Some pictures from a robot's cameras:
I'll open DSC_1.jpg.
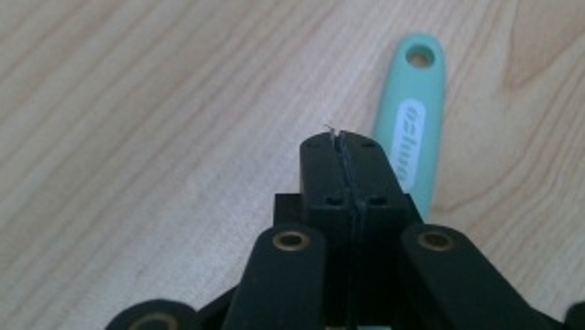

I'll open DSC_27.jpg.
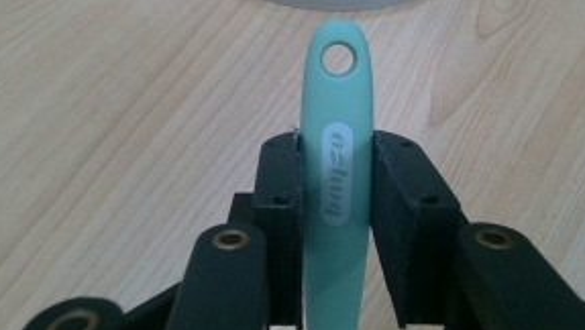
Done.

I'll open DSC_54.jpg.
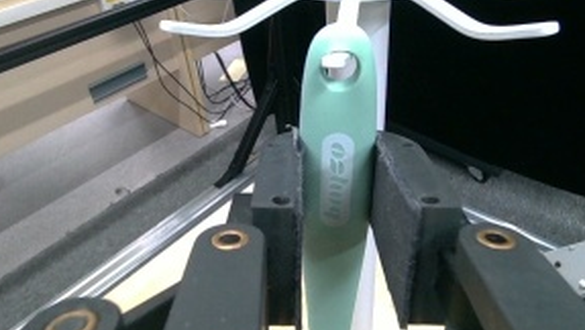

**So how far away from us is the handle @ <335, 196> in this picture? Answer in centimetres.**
~12.7 cm

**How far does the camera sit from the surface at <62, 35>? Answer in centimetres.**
~97.9 cm

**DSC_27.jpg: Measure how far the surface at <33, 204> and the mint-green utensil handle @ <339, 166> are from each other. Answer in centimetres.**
~18.0 cm

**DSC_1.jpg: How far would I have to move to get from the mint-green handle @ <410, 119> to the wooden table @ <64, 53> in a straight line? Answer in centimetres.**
~10.5 cm

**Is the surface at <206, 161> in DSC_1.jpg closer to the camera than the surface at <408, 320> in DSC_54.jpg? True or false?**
False

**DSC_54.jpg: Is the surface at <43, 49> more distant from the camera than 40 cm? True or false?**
True

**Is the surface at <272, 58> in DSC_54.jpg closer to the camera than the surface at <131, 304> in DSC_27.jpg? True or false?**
False

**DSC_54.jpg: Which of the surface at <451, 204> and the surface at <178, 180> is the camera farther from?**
The surface at <178, 180>

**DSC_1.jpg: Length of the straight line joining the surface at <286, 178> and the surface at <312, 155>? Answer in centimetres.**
~2.9 cm

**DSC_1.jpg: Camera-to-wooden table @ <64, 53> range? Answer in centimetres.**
~13.4 cm

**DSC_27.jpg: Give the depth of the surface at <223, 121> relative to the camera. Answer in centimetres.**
~21.9 cm

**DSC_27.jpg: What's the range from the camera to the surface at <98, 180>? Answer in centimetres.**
~21.4 cm

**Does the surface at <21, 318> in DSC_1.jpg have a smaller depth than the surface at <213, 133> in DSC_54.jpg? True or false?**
True

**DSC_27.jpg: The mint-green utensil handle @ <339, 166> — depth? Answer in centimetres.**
~9.5 cm

